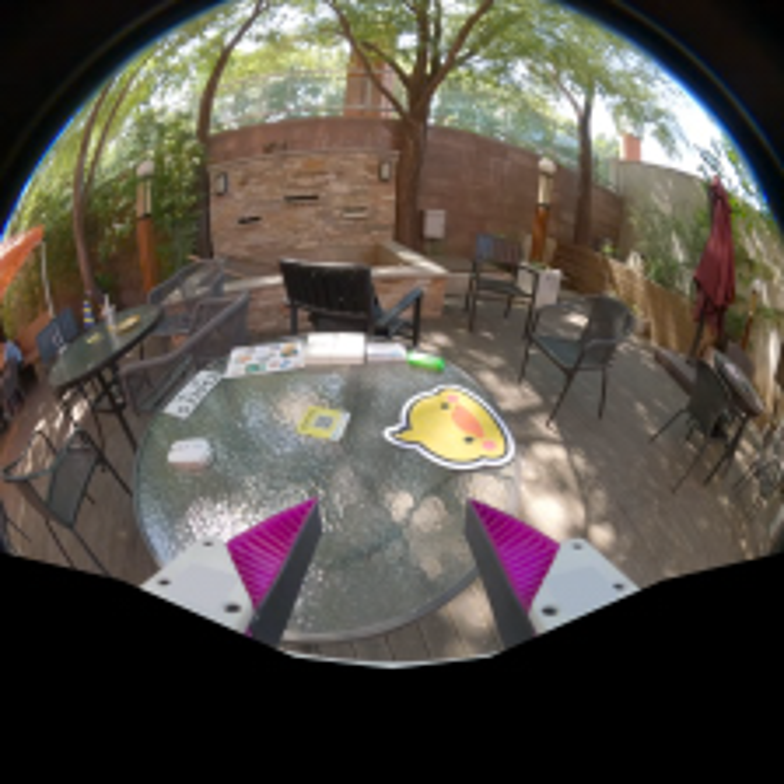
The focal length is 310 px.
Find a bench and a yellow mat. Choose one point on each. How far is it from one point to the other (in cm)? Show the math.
Bench: at (204, 348), depth ≈ 88.1 cm
Yellow mat: at (453, 428), depth ≈ 58.9 cm
Difference across the image ≈ 77.9 cm
Depth difference = 88.1 - 58.9 = 29.2 cm
Total distance = sqrt(difference across the image^2 + depth difference^2) = sqrt(77.9^2 + 29.2^2) = 83.2 cm
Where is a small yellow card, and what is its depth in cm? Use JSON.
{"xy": [320, 421], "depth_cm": 58.5}
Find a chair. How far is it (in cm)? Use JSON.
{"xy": [351, 302], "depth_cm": 123.0}
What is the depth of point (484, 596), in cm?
89.5
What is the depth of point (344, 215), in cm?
370.4
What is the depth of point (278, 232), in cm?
357.6
